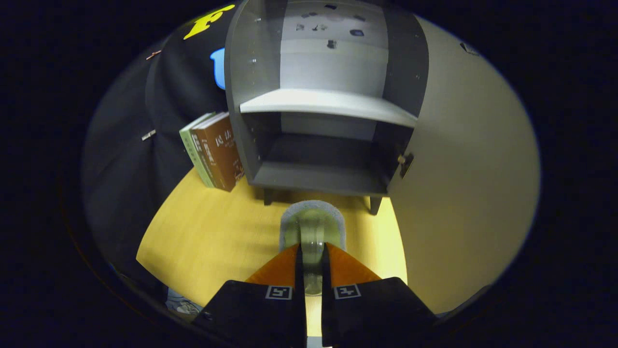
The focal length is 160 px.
At which pixel can you see a yellow wooden table, and how far away, in cm? Answer not visible if you can't see it. Answer: column 212, row 241, 33.5cm
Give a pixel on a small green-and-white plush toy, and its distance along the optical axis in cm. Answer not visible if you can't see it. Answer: not visible
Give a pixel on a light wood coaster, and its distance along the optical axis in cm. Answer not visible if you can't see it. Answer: not visible
Give a pixel on the pale shelf, and its distance along the optical axis in cm. Answer not visible if you can't see it. Answer: column 328, row 104, 24.7cm
The spot at column 358, row 147 or the spot at column 321, row 176: which one is farther away from the camera? Answer: spot at column 358, row 147
What's the distance from my viewpoint to the grey cabinet at column 251, row 145? Answer in cm. Answer not visible if you can't see it. Answer: 32.9
Which is farther out, the spot at column 372, row 153 or the spot at column 390, row 101? Answer: spot at column 372, row 153
